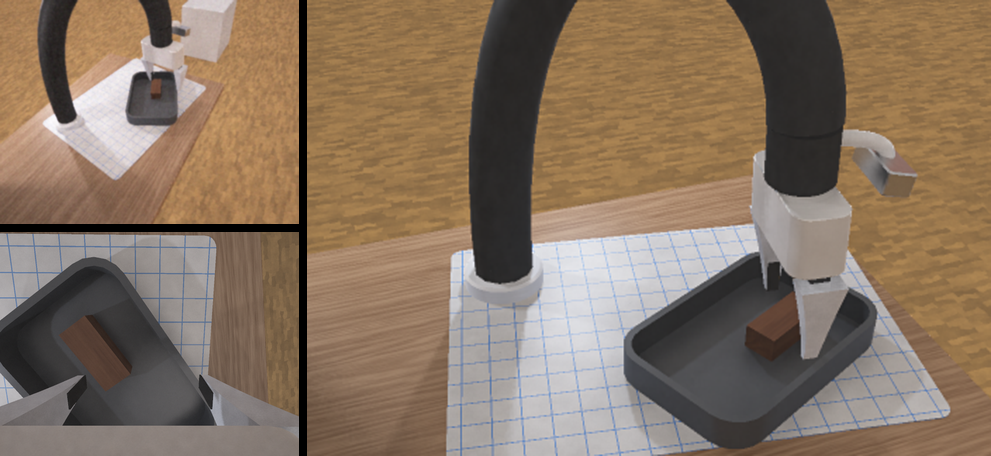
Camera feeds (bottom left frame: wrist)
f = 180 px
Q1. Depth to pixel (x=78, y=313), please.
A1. 8.4 inches.

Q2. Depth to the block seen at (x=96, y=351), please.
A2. 7.7 inches.

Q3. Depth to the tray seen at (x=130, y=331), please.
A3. 8.6 inches.

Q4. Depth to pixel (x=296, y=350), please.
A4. 45.7 inches.

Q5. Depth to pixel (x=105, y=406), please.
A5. 9.4 inches.

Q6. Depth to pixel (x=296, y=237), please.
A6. 40.7 inches.

